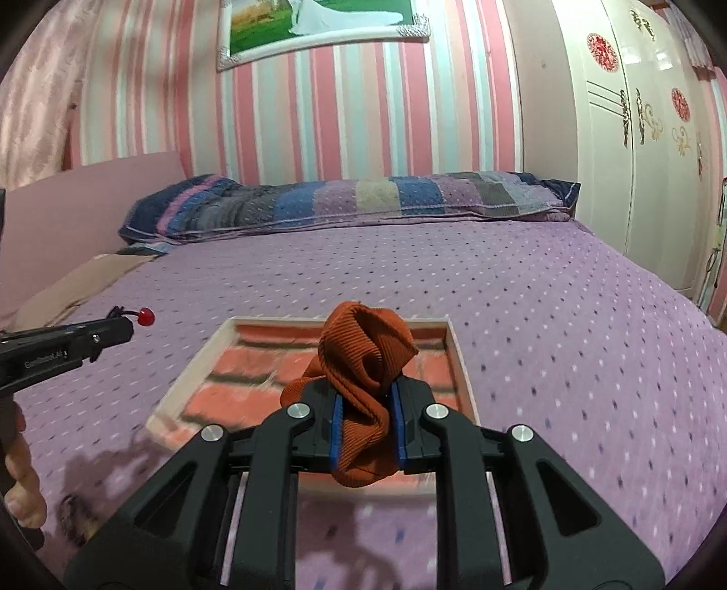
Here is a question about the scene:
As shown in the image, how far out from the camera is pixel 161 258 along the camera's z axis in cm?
90.6

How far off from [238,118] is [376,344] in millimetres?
1913

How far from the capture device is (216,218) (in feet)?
3.529

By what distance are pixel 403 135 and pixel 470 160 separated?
1.382ft

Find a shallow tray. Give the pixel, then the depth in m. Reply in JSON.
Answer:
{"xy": [459, 359], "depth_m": 0.296}

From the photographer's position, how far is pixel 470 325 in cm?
40.5

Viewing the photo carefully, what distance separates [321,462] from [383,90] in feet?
5.679

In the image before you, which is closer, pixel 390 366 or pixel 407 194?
pixel 390 366

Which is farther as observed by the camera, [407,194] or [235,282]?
[407,194]

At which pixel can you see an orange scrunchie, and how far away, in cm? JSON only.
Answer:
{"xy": [366, 359], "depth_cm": 9.6}

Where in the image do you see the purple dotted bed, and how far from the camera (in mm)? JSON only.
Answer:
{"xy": [568, 318], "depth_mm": 380}

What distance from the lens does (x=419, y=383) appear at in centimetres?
9.6

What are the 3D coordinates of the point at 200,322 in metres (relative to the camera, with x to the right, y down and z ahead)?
(-0.307, 0.063, 0.468)

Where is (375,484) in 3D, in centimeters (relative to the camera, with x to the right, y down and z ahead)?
(1.0, 14.6, 17.3)

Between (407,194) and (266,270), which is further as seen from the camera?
(407,194)

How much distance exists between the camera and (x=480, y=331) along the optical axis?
15.26 inches

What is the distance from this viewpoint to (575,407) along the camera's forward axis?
22.9cm

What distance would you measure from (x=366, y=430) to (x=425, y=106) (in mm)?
1700

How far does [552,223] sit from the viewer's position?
0.945 m

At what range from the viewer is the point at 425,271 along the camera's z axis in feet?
1.935
